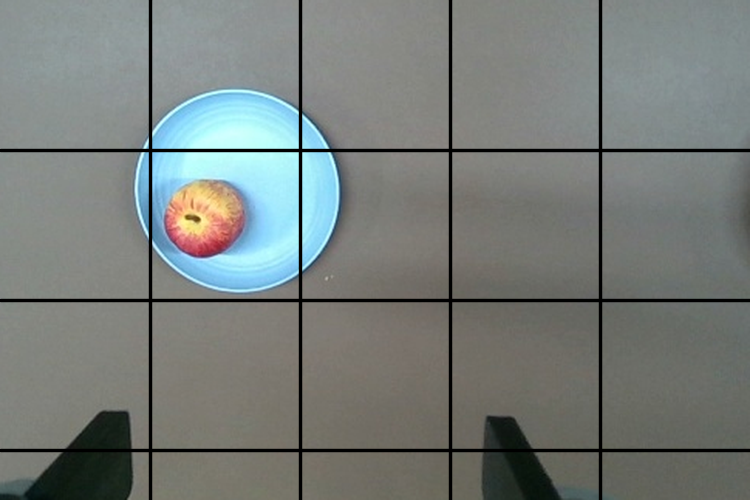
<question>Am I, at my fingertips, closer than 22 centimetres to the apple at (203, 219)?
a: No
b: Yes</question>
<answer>a</answer>
